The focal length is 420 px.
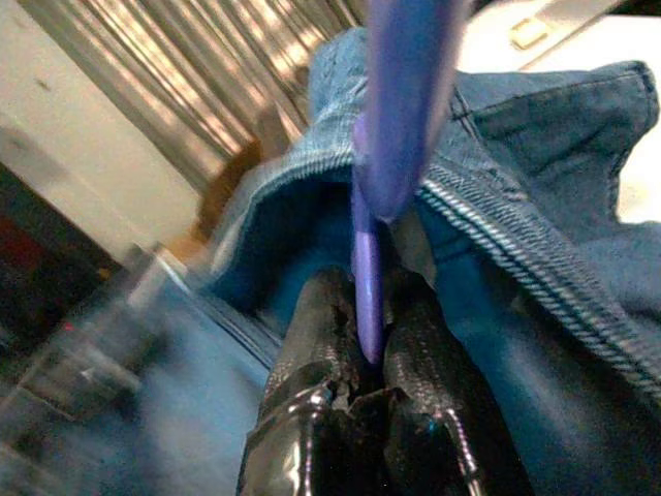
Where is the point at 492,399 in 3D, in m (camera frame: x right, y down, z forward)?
(0.024, 0.023, 0.061)

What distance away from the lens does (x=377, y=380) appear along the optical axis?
0.215 ft

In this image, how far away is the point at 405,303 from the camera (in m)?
0.07

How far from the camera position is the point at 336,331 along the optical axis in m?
0.07

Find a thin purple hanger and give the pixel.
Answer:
(398,103)

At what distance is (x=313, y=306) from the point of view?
0.243 ft

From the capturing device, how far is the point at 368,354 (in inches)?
2.66

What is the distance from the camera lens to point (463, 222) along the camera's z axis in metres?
0.08

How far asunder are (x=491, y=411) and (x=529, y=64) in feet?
2.32

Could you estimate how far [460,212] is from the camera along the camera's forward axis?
0.08m

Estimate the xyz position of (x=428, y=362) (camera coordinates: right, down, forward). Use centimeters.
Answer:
(1.5, 1.8, 6.2)

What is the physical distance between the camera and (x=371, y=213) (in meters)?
0.07

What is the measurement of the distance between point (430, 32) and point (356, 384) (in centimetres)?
4.9

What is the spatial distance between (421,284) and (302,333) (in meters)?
0.03
